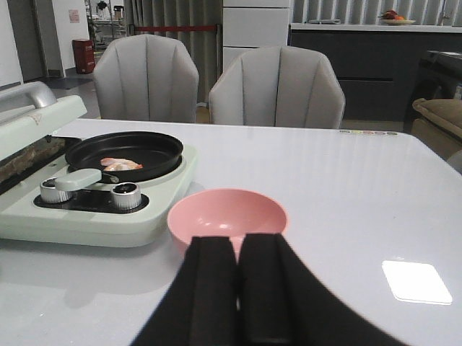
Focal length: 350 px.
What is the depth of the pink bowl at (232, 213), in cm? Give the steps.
Real size ≈ 13.4 cm
Edge pixels: (167, 219), (287, 224)
Size in the image = √((287 - 167)² + (224 - 219)²) = 120 px
Distance from the camera = focal length × real size / size in the image = 350 × 13.4 / 120 = 39.1 cm
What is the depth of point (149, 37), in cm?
177.0
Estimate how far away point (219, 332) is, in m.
0.072
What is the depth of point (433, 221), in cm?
50.3
